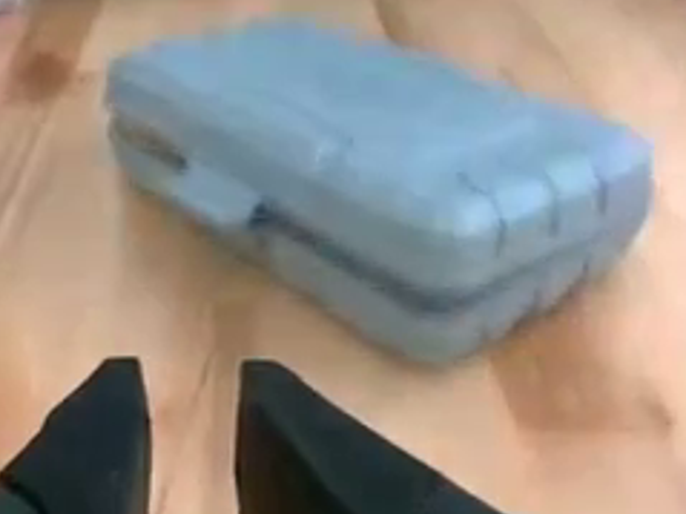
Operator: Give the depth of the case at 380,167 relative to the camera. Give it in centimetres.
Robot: around 31.2 cm
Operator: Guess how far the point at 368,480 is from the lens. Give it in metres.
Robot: around 0.078 m
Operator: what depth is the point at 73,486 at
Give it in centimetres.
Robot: around 7.1 cm
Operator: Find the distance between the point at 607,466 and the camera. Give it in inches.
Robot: around 11.5 in
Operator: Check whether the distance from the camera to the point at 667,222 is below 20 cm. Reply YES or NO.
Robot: NO
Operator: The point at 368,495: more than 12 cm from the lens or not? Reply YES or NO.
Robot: NO
